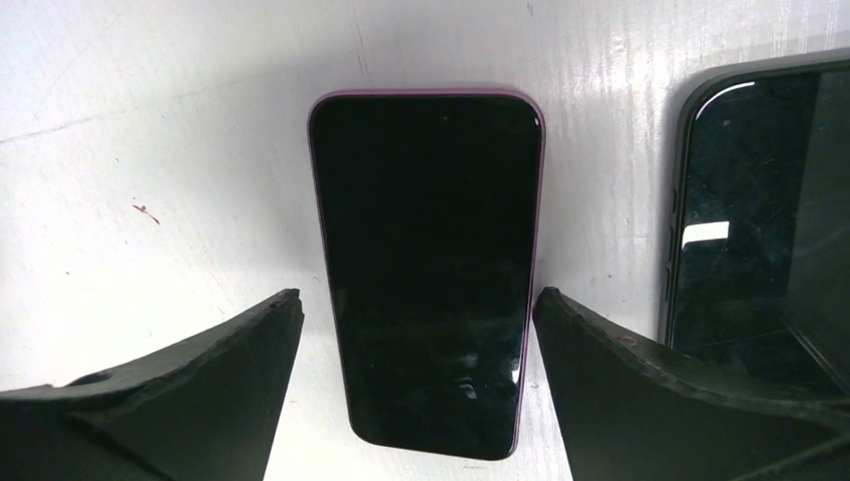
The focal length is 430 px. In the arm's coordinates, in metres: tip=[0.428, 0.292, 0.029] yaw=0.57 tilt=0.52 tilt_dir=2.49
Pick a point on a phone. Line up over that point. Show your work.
Phone: pixel (429, 155)
Going straight down, the gripper lands at: (423, 291)
Error right in the picture ≈ 0.002 m
Error up in the picture ≈ 0.047 m
Picture right, in the arm's axes = (cos(yaw), sin(yaw)) = (cos(0.57), sin(0.57)) = (0.842, 0.540)
Picture up, in the arm's axes = (-sin(yaw), cos(yaw)) = (-0.540, 0.842)
Move = error right · picture right + error up · picture up = 0.002 · (0.842, 0.540) + 0.047 · (-0.540, 0.842) = (-0.024, 0.041) m
Target = tip + move = (0.428, 0.292) + (-0.024, 0.041) = (0.404, 0.333) m
Distance to move = √((-0.024)² + 0.041²) = 0.048 m
Lined up to begin with (within 0.02 m)? 0.048 ≥ 0.02, so no
